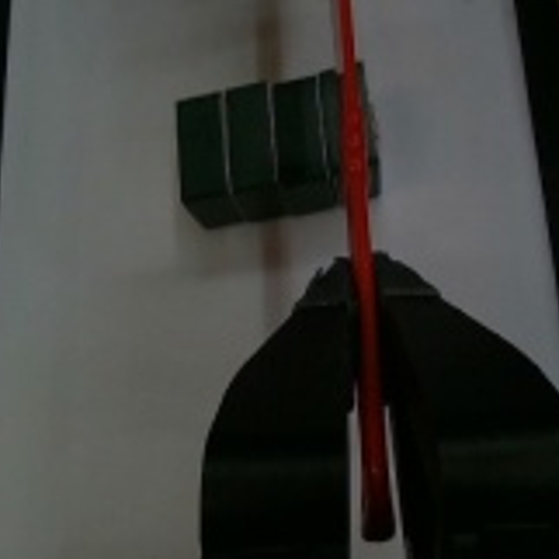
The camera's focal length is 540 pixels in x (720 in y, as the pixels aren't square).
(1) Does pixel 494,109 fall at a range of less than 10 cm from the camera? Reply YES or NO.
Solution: NO
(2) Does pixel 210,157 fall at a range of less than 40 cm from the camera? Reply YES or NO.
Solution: YES
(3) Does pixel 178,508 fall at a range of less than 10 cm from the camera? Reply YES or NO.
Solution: NO
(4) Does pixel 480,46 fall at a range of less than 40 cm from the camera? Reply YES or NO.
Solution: YES
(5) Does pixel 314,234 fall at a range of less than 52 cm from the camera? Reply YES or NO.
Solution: YES
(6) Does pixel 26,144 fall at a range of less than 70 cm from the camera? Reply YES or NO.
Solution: YES
